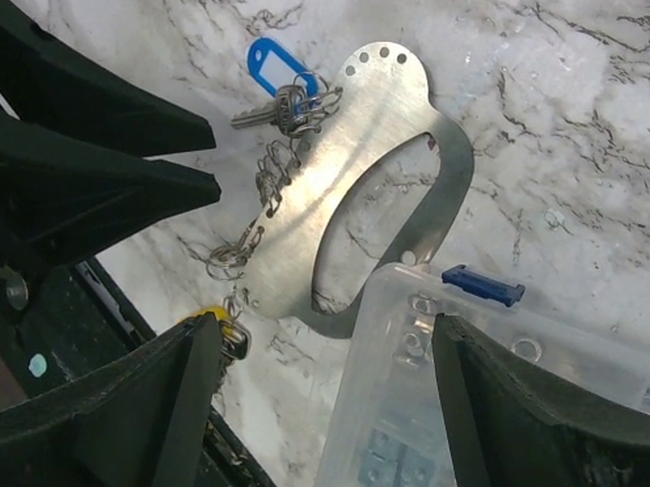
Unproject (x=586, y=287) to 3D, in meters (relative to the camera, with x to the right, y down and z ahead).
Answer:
(0.104, 0.018, 0.199)

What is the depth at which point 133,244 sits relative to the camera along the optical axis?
1.119 ft

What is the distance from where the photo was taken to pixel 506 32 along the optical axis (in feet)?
0.68

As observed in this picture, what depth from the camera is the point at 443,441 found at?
23.3cm

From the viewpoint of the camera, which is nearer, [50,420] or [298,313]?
[50,420]

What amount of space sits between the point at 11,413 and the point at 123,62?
29.4 centimetres

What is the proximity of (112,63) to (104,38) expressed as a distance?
17mm

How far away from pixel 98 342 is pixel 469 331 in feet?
1.06

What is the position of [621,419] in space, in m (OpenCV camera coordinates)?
(0.041, 0.025, 0.069)

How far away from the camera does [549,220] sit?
0.20 metres

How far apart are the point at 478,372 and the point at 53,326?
1.264 feet

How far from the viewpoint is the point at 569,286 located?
0.665ft

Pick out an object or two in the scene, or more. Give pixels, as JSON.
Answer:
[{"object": "clear box", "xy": [444, 466]}]

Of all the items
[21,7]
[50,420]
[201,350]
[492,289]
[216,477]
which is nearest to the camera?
[50,420]

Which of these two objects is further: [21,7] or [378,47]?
[21,7]

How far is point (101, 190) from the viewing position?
20.9 cm

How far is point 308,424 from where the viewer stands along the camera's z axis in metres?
0.28

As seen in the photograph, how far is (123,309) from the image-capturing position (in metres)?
0.36
